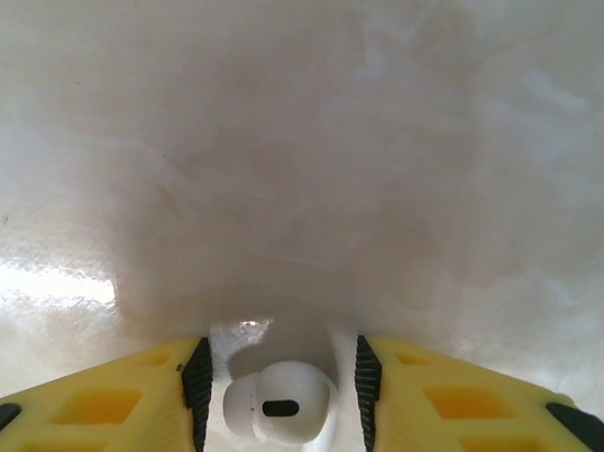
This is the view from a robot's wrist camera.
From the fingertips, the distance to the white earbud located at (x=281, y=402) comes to 1.0 cm.
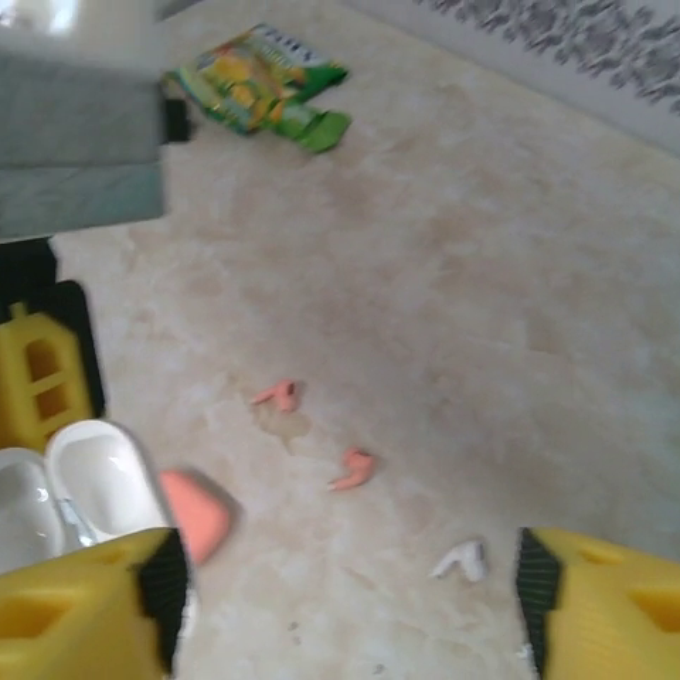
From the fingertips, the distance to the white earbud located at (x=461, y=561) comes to 25.1 cm.
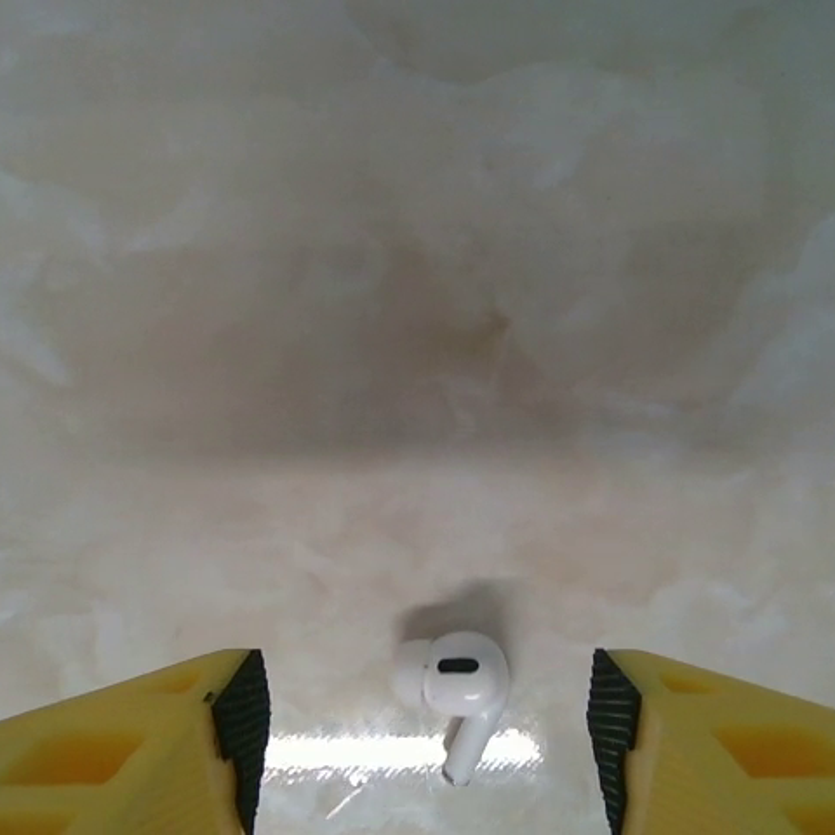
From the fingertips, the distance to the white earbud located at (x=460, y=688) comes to 3.3 cm.
